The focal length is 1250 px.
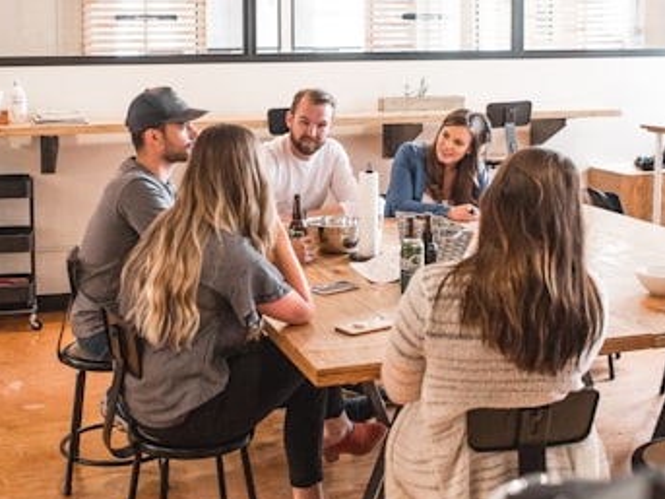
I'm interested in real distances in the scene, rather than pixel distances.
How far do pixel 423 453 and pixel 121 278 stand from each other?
1132 mm

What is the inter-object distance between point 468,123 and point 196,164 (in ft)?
6.07

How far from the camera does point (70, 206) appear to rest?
676cm

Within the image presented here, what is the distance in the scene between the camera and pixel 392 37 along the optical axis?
23.9 feet

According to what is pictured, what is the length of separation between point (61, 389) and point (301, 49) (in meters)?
2.74

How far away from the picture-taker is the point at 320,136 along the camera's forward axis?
4.64m

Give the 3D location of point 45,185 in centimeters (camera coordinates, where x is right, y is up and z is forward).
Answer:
(-153, 34, 670)

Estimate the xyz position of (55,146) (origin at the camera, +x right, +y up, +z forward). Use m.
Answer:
(-1.45, 0.54, 6.58)

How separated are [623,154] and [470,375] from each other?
19.0 ft

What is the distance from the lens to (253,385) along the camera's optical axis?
311 cm

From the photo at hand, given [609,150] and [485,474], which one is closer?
[485,474]

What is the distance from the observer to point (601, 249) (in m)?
4.02

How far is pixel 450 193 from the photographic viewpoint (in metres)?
4.73

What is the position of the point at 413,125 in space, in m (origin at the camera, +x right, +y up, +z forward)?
(0.46, 0.70, 7.00)

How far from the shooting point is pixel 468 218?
4387 millimetres

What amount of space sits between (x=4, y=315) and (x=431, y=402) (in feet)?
14.6

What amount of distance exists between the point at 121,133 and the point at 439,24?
2.06 m

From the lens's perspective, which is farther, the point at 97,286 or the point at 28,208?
the point at 28,208

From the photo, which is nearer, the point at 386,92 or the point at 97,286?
the point at 97,286

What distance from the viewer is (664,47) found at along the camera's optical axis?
793 centimetres

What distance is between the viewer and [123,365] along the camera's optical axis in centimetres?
310

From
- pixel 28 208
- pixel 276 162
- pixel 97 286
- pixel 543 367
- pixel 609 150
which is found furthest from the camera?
pixel 609 150

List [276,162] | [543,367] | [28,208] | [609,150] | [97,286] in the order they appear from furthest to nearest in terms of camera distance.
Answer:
[609,150]
[28,208]
[276,162]
[97,286]
[543,367]
